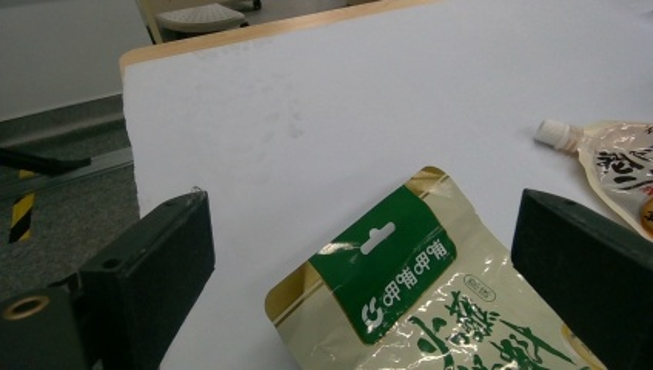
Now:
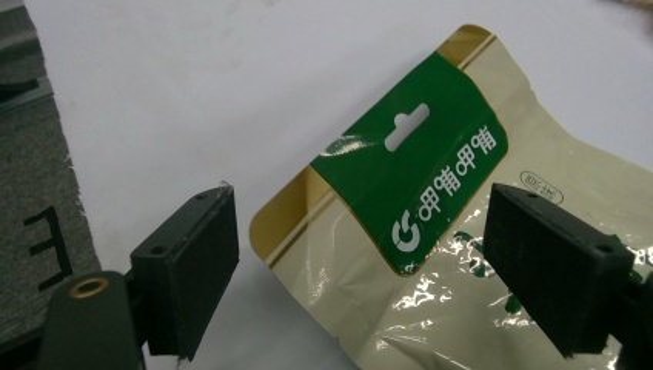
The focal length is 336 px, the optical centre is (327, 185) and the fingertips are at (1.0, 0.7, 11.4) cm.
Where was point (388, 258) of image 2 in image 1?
[357, 330]
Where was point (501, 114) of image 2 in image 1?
[451, 231]
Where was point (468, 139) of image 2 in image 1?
[425, 248]
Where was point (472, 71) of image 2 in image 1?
[429, 200]
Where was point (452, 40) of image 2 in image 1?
[416, 177]
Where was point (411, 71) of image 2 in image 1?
[385, 198]
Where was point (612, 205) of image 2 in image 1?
[530, 305]
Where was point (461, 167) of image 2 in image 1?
[418, 268]
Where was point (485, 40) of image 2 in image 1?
[441, 178]
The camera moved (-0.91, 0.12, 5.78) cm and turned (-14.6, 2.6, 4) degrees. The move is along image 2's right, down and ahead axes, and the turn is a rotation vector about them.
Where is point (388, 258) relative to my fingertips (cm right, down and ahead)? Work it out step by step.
Match in image 1: (357, 330)
Lens distortion: small
With the camera's turn undone = (357, 330) rotated by (14.6, -2.6, -4) degrees = (346, 235)
Parallax in x = 346 - 388 = -42 px
Pixels from centre = 346 - 327 = 19 px
Depth = (focal length * move right - pixels from centre * move ahead) / parallax = (336 * (-0.91) - 19 * 5.78) / (-42) = (-305.76 - 109.82) / (-42) = -415.58 / (-42) = 9.9 cm
Right of the camera = (x - centre x) * depth / focal length = (388 - 327) * 9.9 / 336 = 1.8 cm
Down from the camera = (y - centre y) * depth / focal length = (258 - 185) * 9.9 / 336 = 2.2 cm
Offset = (right, down, depth) - fingertips = (1.8, 2.2, 9.9) - (1.0, 0.7, 11.4) = (0.8, 1.5, -1.5) cm
Is that point where the fingertips would close? yes
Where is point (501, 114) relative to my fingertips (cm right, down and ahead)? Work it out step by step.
Match in image 1: (451, 231)
Lens distortion: small
With the camera's turn undone = (451, 231) rotated by (14.6, -2.6, -4) degrees = (434, 137)
Parallax in x = 434 - 501 = -67 px
Pixels from centre = 434 - 327 = 107 px
Depth = (focal length * move right - pixels from centre * move ahead) / parallax = (336 * (-0.91) - 107 * 5.78) / (-67) = (-305.76 - 618.46) / (-67) = -924.22 / (-67) = 13.8 cm
Right of the camera = (x - centre x) * depth / focal length = (501 - 327) * 13.8 / 336 = 7.1 cm
Down from the camera = (y - centre y) * depth / focal length = (114 - 185) * 13.8 / 336 = -2.9 cm
Offset = (right, down, depth) - fingertips = (7.1, -2.9, 13.8) - (1.0, 0.7, 11.4) = (6.1, -3.6, 2.4) cm
Is that point where the fingertips would close? no
